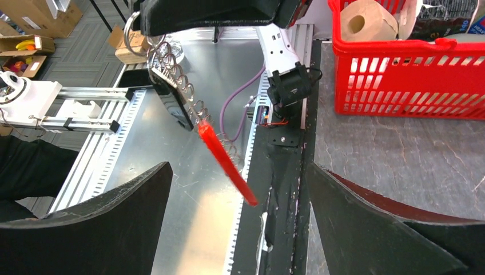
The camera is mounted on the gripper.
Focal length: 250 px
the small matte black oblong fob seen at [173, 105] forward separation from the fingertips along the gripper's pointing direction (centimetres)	1.8
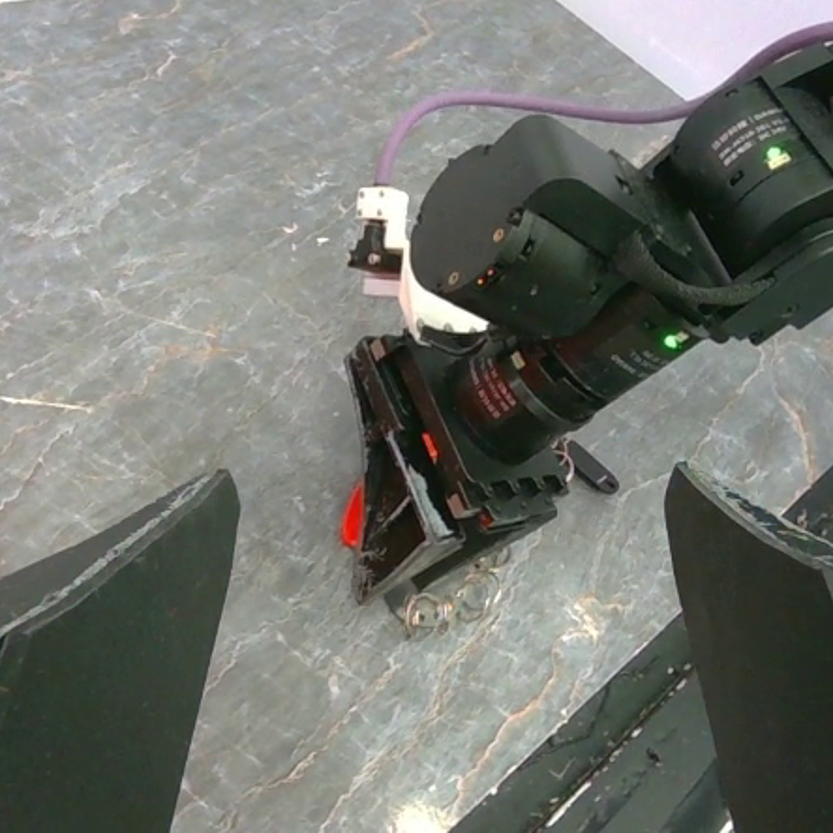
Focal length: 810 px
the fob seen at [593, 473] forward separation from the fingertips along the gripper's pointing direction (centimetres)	20.6
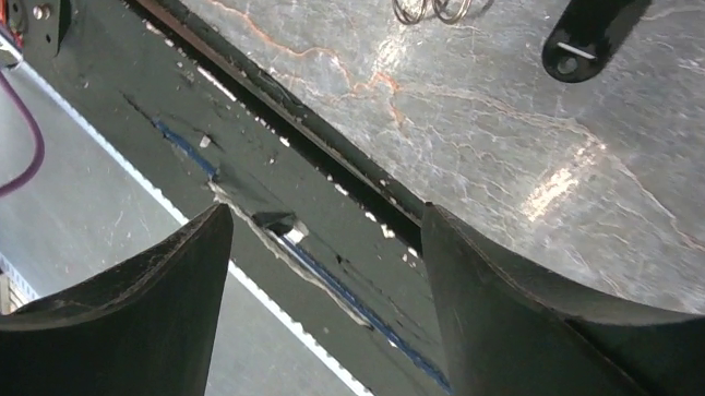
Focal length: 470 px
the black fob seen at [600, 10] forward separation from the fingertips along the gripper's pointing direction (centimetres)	5.7
